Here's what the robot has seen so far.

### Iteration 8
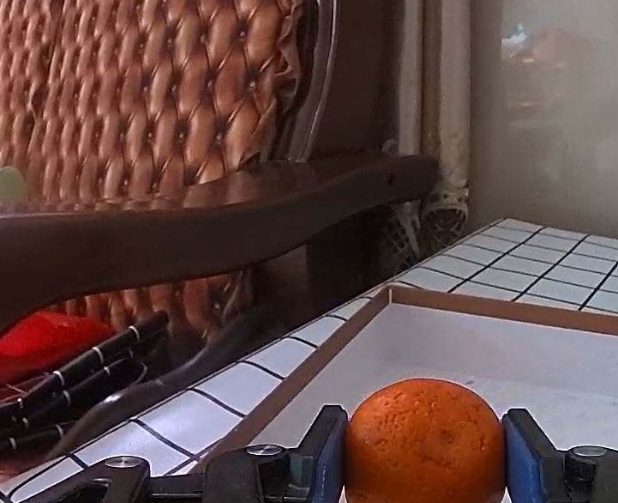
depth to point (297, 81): 0.587 meters.

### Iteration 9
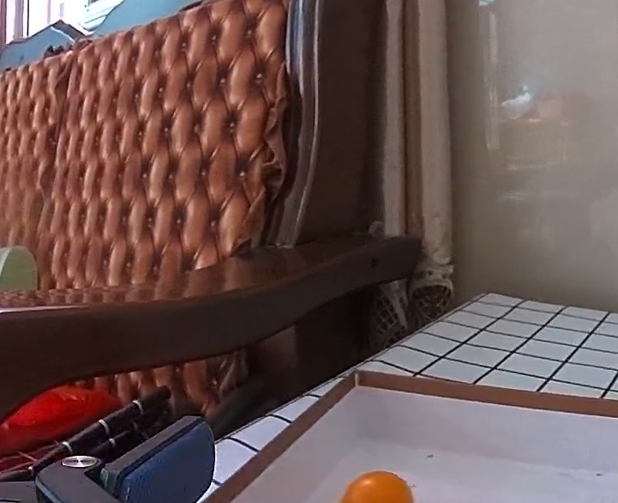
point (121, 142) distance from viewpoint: 0.804 meters.
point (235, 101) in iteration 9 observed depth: 0.674 meters.
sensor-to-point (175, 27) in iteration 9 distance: 0.761 meters.
